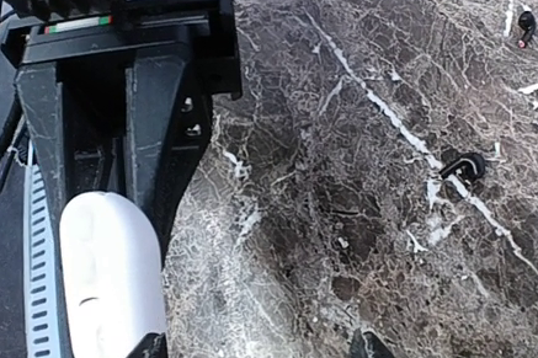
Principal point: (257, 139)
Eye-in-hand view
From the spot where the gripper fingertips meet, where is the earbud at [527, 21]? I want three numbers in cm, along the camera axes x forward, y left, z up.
(18.1, -21.1, 14.4)
